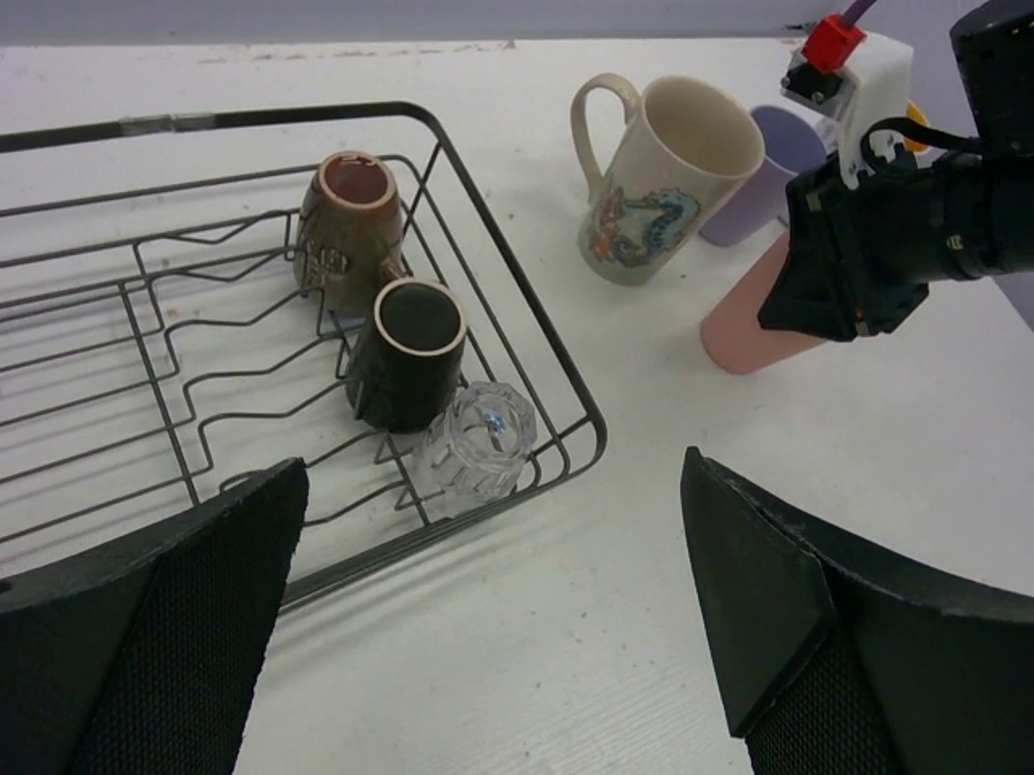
Comparing closeness to the camera, which of these claims is accurate: the black mug at pixel (x=407, y=354) is nearer or the lavender tumbler at pixel (x=795, y=149) is nearer? the black mug is nearer
Suppose a lens blur is added that grows stronger with distance from the camera. Which of the lavender tumbler at pixel (x=795, y=149) or the black mug at pixel (x=407, y=354) would be less blurred? the black mug
In a horizontally mirrored copy of this shot, the lavender tumbler at pixel (x=795, y=149) sits on which side of the black mug at pixel (x=407, y=354), left or right? left
For an arm entering from the right edge of the camera's view, which of the brown cup at pixel (x=349, y=222) or the lavender tumbler at pixel (x=795, y=149) is first in line? the lavender tumbler
Turn the image a quarter turn counterclockwise. Which of the black mug at pixel (x=407, y=354) or the lavender tumbler at pixel (x=795, y=149) would then be further left? the lavender tumbler
